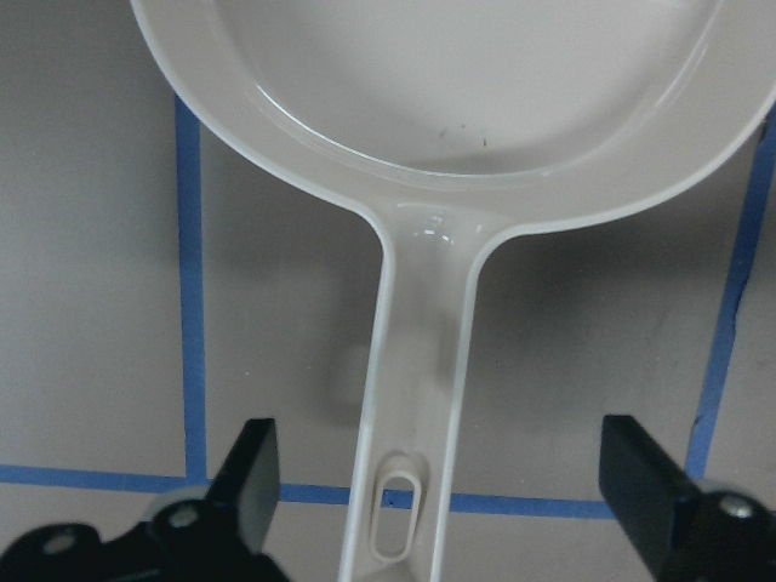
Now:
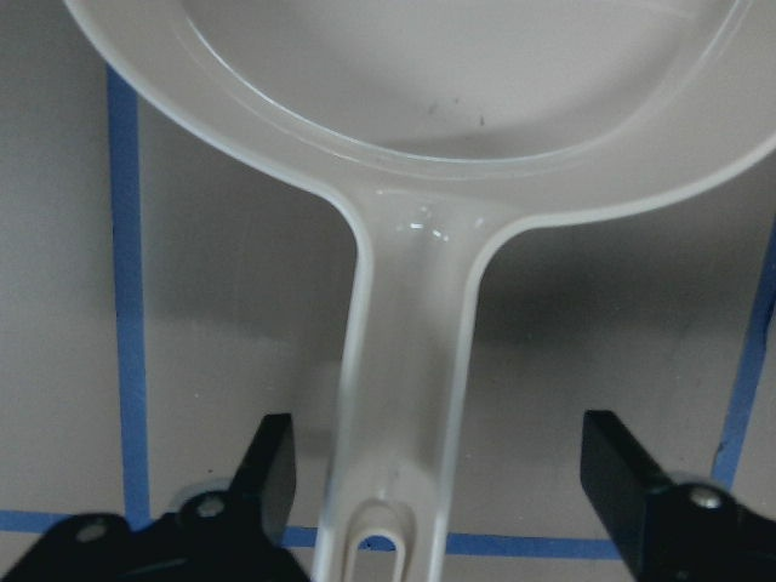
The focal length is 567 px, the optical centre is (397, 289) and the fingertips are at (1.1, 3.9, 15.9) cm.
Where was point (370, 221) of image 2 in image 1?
[392, 229]
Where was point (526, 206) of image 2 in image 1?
[518, 216]
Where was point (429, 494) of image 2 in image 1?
[439, 454]
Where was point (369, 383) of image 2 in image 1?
[392, 359]
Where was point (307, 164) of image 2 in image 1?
[341, 182]
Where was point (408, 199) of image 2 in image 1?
[422, 210]
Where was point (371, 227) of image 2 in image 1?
[393, 234]
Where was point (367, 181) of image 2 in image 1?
[390, 197]
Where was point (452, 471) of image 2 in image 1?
[455, 445]
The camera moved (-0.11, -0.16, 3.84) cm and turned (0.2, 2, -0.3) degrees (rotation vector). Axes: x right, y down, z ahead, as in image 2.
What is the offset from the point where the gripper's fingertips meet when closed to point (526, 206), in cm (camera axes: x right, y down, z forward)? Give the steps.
In image 1: (518, 216)
Lens distortion: small
Corrected for the turn = (518, 216) rotated by (-0.2, -2, 0.3) degrees = (498, 219)
Disparity in x = 498 − 526 = -28 px
Pixels from centre = 498 − 397 = 101 px
Depth = (focal length × move right − pixels from centre × move ahead) / disparity = (567 × (-0.11) − 101 × 3.84) / (-28) = (-62.37 − 387.84) / (-28) = -450.21 / (-28) = 16.1 cm
Right of the camera = (x − centre x) × depth / focal length = (526 − 397) × 16.1 / 567 = 3.7 cm
Down from the camera = (y − centre y) × depth / focal length = (206 − 289) × 16.1 / 567 = -2.4 cm
From the fingertips = (right, down, depth) − fingertips = (3.7, -2.4, 16.1) − (1.1, 3.9, 15.9) = (2.6, -6.3, 0.2) cm
Is that point where the fingertips would close? no
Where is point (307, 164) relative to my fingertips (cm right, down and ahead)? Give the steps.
In image 1: (341, 182)
Lens distortion: small
Corrected for the turn = (341, 182) rotated by (-0.2, -2, 0.3) degrees = (322, 183)
Disparity in y = 183 − 164 = 19 px
Pixels from centre = 183 − 289 = -106 px
Depth = (focal length × move down − pixels from centre × move ahead) / disparity = (567 × (-0.16) − (-106) × 3.84) / 19 = (-90.72 − (-407.04)) / 19 = 316.32 / 19 = 16.6 cm
Right of the camera = (x − centre x) × depth / focal length = (307 − 397) × 16.6 / 567 = -2.6 cm
Down from the camera = (y − centre y) × depth / focal length = (164 − 289) × 16.6 / 567 = -3.7 cm
From the fingertips = (right, down, depth) − fingertips = (-2.6, -3.7, 16.6) − (1.1, 3.9, 15.9) = (-3.7, -7.6, 0.7) cm
Is that point where the fingertips would close? no
